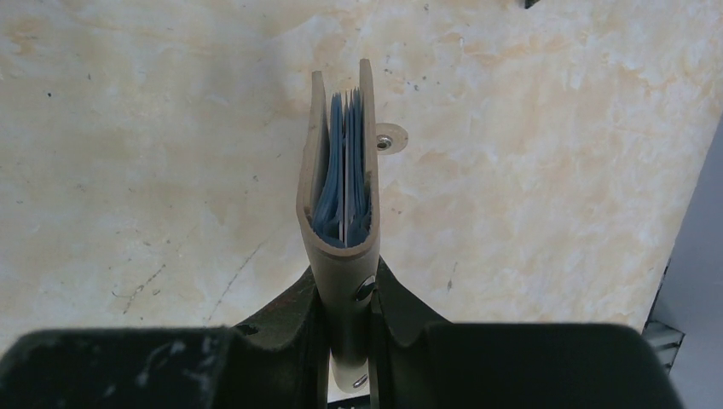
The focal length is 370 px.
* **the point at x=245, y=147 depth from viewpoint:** 7.4 in
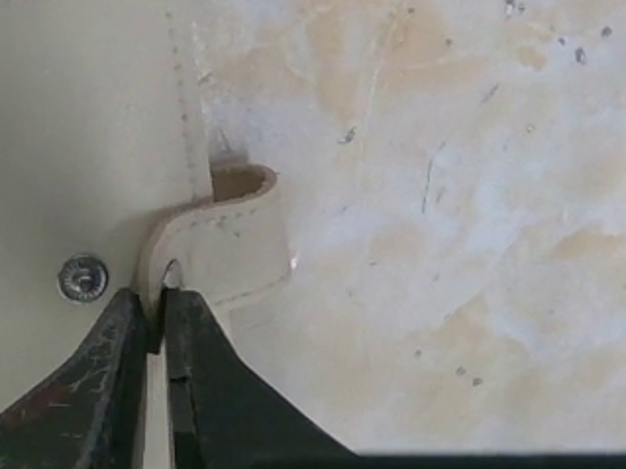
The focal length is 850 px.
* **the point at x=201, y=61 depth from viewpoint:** 6.1 in
